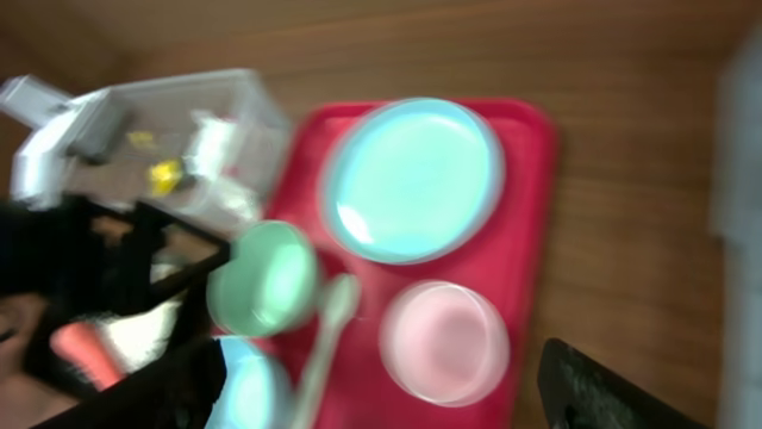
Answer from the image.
1. If the pink cup switched sides relative to the gripper, would it end up on the camera's left?
yes
2. Gripper's leading side when heading for the pink cup, camera view: right or left?
right
